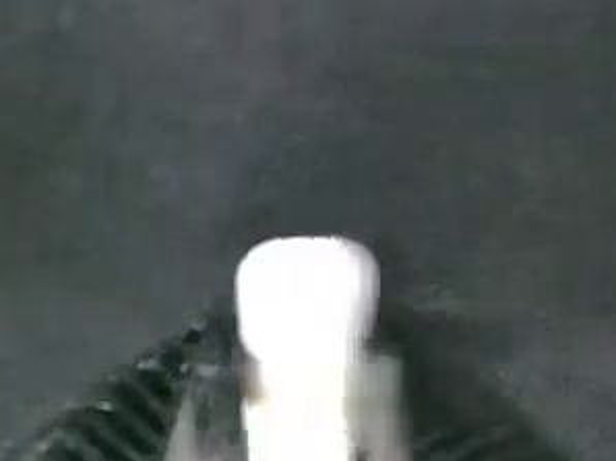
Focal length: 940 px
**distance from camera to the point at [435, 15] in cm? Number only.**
10.3

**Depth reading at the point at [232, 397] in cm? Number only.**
12.3

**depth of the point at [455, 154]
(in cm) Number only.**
11.2

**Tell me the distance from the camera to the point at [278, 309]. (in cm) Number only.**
12.0

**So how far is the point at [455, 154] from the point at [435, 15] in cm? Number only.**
1.8

